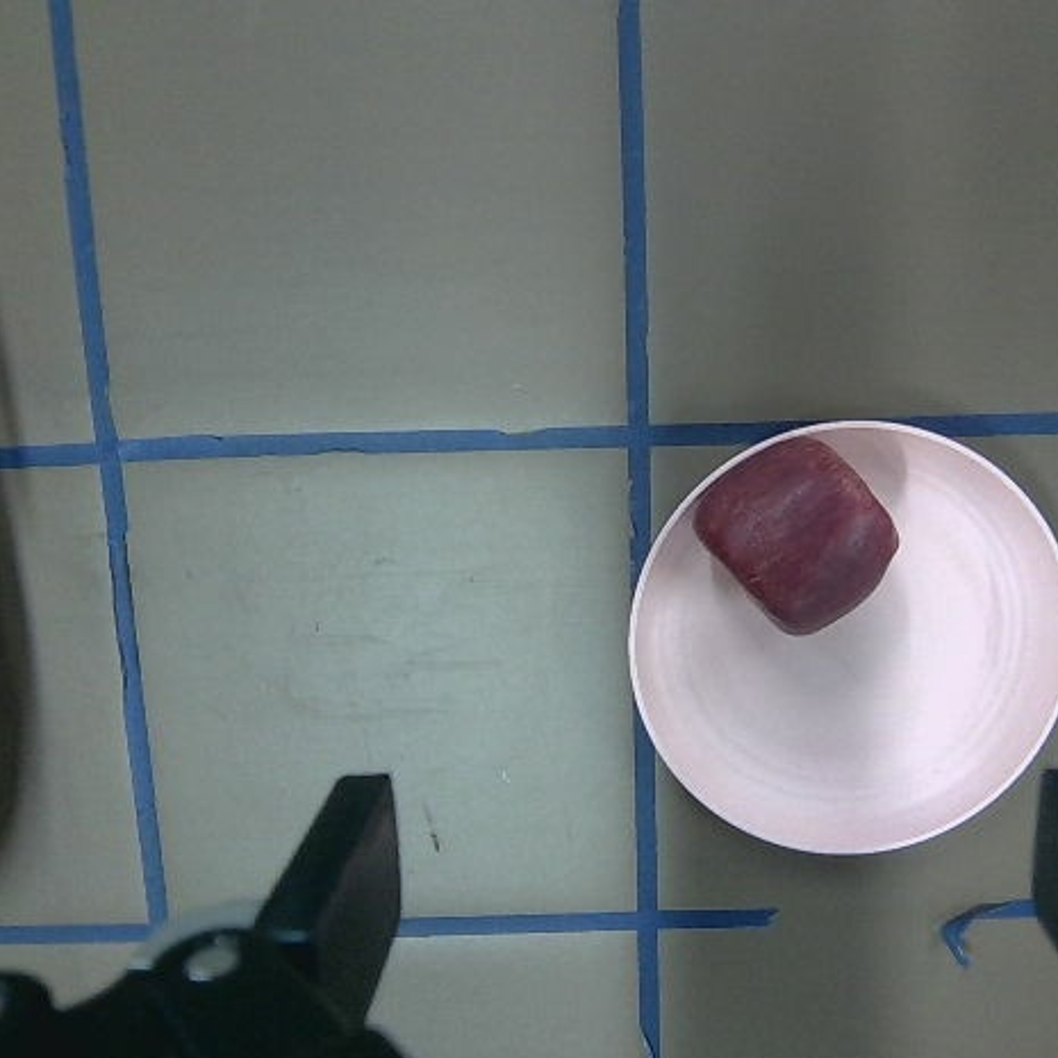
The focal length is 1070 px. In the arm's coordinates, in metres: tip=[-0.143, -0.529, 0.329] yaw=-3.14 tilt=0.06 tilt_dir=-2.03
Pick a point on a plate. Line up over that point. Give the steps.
Plate: pixel (870, 733)
Where the gripper would land: (660, 518)
Error right in the picture ~ 0.097 m
Error up in the picture ~ -0.103 m
Picture right, in the arm's axes = (cos(yaw), sin(yaw)) = (cos(-3.14), sin(-3.14)) = (-1.000, -0.002)
Picture up, in the arm's axes = (-sin(yaw), cos(yaw)) = (0.002, -1.000)
Move = error right * picture right + error up * picture up = 0.097 * (-1.000, -0.002) + (-0.103) * (0.002, -1.000) = (-0.097, 0.103) m
Goal = tip + move = (-0.143, -0.529) + (-0.097, 0.103) = (-0.240, -0.426) m
Distance to move = sqrt((-0.097)**2 + 0.103**2) = 0.141 m
Lined up before moving (within 0.02 m)? 0.141 >= 0.02, so no
